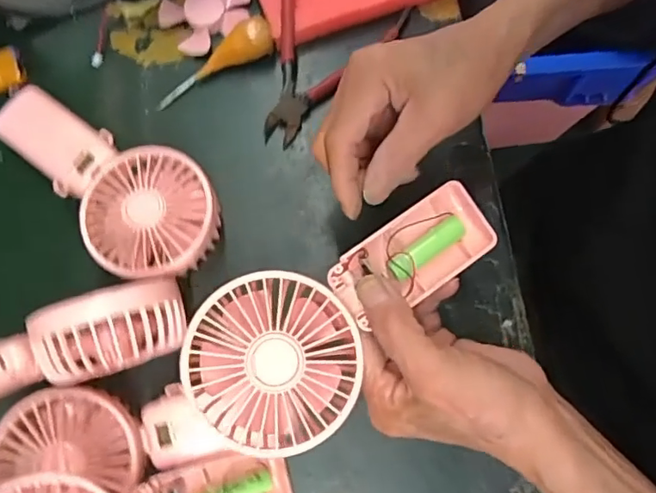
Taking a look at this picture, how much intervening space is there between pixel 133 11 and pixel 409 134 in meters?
0.27

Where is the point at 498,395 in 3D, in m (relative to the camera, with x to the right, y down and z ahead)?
(0.082, 0.072, 0.259)

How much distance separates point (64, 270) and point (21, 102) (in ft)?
0.74

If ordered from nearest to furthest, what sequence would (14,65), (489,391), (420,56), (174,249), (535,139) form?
(489,391), (420,56), (174,249), (14,65), (535,139)

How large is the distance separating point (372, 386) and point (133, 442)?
0.15m

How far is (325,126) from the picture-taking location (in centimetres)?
29.9

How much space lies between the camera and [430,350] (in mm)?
263

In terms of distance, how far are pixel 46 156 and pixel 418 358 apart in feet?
0.97

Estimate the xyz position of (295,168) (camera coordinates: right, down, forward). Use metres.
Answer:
(-0.024, -0.058, 0.399)

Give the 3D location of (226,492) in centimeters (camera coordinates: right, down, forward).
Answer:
(-6.2, 15.0, 32.8)

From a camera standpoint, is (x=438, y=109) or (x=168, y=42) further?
(x=168, y=42)

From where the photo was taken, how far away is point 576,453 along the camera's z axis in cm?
26.5

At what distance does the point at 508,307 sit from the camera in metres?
0.38

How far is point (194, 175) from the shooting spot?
36.6 centimetres

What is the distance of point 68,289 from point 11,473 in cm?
27.3

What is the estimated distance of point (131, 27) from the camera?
0.43 meters

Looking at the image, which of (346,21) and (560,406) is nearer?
(560,406)

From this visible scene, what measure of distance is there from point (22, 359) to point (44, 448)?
0.181ft

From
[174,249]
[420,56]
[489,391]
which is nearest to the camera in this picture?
[489,391]

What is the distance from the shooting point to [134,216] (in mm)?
351

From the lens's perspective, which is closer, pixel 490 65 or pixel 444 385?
pixel 444 385

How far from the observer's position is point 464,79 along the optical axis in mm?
286

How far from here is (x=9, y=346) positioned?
32.5 centimetres
